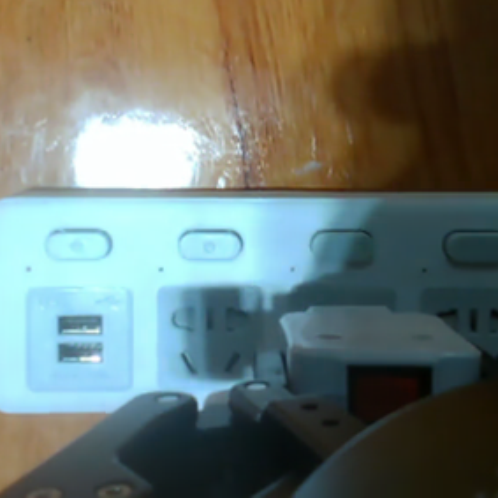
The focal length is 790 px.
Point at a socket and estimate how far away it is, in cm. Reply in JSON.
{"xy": [208, 314], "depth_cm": 25.4}
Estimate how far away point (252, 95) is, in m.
0.282
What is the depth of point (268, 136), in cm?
28.3
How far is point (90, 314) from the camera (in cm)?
25.4
